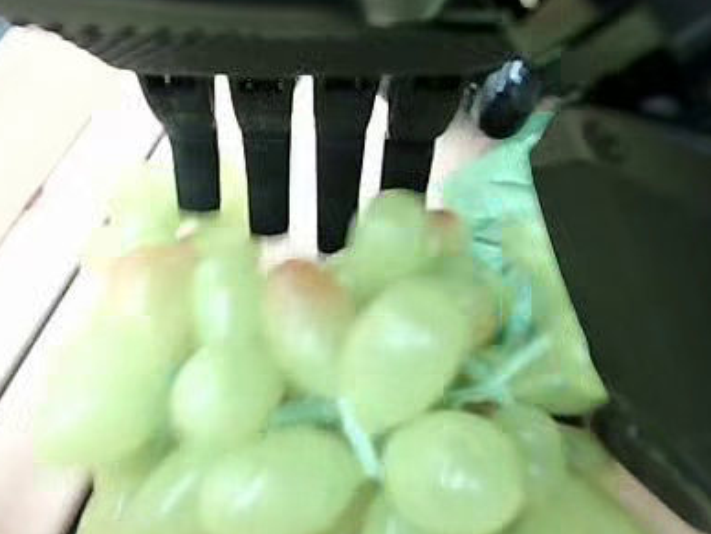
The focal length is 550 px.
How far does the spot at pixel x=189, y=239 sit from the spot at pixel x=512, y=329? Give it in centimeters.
7.4 cm

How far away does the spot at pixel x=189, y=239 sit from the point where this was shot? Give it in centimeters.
12.7 cm

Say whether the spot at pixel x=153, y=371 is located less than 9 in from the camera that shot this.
yes

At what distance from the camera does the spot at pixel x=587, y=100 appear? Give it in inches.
2.5 in

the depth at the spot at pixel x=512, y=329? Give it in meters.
0.123 m

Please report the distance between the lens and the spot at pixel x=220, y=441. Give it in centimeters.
10.2 cm

